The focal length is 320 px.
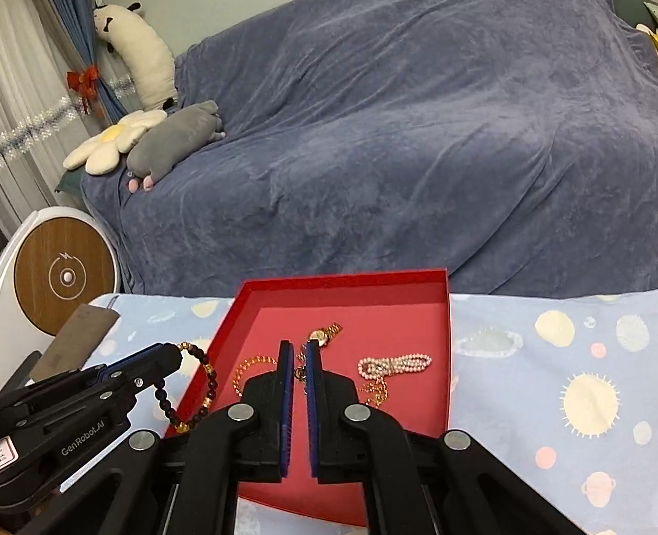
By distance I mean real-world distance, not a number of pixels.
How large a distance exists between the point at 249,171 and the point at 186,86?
2.904 feet

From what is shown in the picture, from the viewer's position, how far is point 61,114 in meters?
1.048

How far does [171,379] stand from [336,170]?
1.897 ft

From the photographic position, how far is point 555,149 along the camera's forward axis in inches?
21.98

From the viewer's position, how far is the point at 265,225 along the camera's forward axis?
868 millimetres

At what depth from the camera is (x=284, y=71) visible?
1053mm

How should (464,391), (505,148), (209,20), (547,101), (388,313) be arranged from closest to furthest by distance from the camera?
(464,391) < (388,313) < (505,148) < (547,101) < (209,20)

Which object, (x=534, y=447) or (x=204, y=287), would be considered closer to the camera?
(x=534, y=447)

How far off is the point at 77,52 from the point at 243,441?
75.85 inches

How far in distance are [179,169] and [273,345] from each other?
0.920 meters

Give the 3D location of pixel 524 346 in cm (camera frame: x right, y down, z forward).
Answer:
(19.4, 7.6, 26.9)

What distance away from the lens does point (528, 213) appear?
62.0cm

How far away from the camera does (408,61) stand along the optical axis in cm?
86.4

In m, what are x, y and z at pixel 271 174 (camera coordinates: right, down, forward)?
(-0.148, -0.246, 0.817)

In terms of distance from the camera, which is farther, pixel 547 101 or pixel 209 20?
pixel 209 20

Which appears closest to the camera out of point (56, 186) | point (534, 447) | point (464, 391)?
point (534, 447)

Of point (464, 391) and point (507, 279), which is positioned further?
point (507, 279)

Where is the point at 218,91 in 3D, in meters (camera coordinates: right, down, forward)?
(-0.486, -0.797, 1.240)

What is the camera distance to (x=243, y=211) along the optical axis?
0.861 metres

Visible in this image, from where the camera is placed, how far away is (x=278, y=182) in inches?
31.58

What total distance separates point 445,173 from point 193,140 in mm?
926

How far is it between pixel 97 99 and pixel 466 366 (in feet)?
6.088

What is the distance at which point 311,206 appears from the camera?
790mm
